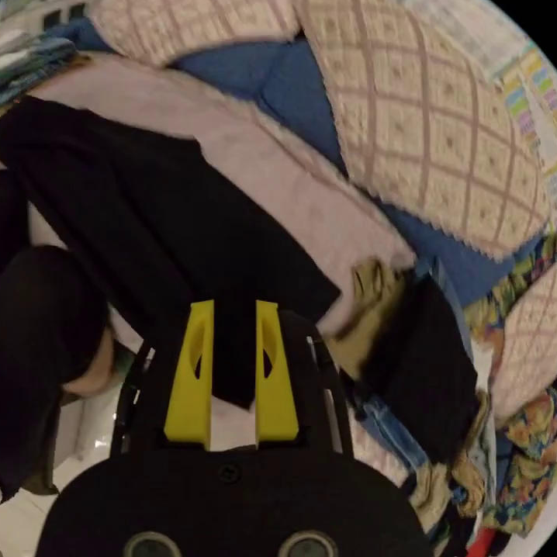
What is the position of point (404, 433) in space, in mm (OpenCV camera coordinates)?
(328, 359, 405)

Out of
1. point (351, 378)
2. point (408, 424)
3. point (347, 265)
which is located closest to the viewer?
point (408, 424)

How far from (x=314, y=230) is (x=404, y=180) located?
41.3 cm

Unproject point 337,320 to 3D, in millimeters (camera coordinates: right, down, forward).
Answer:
(152, 104, 541)

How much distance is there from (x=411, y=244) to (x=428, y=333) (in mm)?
505

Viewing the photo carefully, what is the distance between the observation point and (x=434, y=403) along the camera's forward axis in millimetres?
377

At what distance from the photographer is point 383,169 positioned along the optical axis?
691 mm

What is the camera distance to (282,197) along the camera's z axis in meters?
0.61

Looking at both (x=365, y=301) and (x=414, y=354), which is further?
(x=365, y=301)

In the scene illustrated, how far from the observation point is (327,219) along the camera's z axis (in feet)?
2.17

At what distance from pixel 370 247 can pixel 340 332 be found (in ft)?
1.08

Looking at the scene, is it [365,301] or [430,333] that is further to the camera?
[365,301]

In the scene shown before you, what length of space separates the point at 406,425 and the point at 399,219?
70.4cm

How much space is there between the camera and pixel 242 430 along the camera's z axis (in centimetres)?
40.1

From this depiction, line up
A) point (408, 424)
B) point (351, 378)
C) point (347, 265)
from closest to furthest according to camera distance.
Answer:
point (408, 424), point (351, 378), point (347, 265)

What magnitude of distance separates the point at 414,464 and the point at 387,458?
4.71 inches

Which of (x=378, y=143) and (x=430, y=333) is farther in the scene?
(x=378, y=143)

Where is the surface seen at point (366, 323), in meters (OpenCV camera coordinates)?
(0.214, 0.103, 0.500)

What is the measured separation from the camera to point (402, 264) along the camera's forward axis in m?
0.77

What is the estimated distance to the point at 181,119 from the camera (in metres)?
0.57

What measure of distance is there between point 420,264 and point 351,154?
1.441 feet

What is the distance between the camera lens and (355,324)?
524 mm

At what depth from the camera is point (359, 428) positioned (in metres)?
0.47
